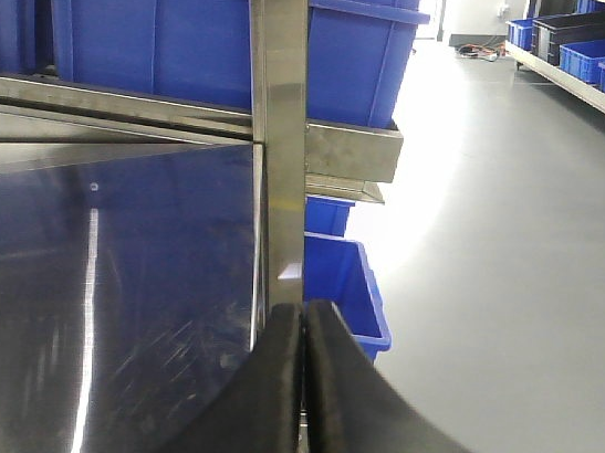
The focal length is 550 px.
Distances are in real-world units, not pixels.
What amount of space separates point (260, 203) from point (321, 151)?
0.704 feet

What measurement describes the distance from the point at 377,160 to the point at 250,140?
0.563ft

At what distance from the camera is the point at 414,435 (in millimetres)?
70

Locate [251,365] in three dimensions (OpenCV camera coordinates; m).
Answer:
(-0.008, 0.023, 0.092)

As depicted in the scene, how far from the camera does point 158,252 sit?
43.8 cm

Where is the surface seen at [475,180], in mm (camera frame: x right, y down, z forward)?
(778, -209, 2484)

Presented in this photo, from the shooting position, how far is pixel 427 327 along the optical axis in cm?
158.4

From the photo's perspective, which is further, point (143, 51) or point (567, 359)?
point (567, 359)

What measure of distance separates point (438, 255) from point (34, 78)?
1.52m

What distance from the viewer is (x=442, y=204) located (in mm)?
2271

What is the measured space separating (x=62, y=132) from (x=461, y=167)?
2.24m

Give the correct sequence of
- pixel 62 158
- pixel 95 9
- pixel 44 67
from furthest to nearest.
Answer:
1. pixel 44 67
2. pixel 95 9
3. pixel 62 158

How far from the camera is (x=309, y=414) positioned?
0.10m

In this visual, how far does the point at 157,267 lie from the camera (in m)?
0.42

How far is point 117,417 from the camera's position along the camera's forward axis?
0.29m

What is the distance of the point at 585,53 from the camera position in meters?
3.43

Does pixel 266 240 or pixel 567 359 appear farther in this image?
pixel 567 359

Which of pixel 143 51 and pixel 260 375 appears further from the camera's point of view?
pixel 143 51

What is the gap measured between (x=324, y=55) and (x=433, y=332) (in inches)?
42.07

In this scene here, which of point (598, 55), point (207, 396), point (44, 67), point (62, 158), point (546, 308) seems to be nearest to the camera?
point (207, 396)

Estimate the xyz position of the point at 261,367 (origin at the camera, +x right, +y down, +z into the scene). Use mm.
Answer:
(-7, 23, 90)

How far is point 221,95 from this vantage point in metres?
0.72

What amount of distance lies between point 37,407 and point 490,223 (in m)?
2.03
